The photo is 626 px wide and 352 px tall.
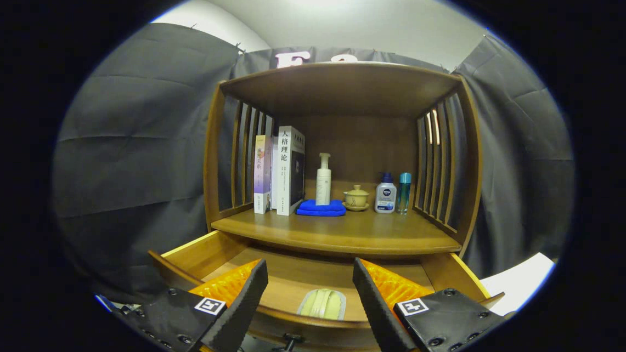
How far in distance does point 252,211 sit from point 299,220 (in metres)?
0.146

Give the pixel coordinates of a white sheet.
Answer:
[520, 282]

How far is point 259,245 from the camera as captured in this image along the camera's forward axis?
1.452 feet

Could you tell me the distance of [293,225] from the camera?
37.6 cm

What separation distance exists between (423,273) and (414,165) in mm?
406

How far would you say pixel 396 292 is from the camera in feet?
0.256

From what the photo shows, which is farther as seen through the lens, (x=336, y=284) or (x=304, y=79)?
(x=304, y=79)

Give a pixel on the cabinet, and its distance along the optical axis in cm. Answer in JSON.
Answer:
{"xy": [344, 91], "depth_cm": 40.4}

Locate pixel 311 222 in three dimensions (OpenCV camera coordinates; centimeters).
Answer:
(-0.3, 12.2, 39.7)

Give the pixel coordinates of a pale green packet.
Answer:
(322, 304)

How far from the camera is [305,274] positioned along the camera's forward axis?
12.60 inches

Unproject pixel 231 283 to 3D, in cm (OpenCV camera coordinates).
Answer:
(-5.5, 8.1, 9.0)

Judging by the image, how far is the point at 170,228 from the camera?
0.637 metres

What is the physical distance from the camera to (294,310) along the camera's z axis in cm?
20.6

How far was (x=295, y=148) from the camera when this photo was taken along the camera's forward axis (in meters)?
0.494

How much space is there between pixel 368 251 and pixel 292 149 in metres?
0.333

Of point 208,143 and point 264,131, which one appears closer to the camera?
point 208,143

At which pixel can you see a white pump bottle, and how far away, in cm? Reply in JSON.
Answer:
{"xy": [323, 180], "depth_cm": 51.8}

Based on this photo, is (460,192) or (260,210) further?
(260,210)

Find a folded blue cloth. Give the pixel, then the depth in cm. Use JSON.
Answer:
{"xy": [321, 208], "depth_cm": 46.2}

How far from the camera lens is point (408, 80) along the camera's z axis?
0.969 feet

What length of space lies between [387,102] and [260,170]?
41.1cm

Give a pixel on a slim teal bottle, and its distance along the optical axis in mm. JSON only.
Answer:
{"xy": [403, 192], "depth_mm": 483}
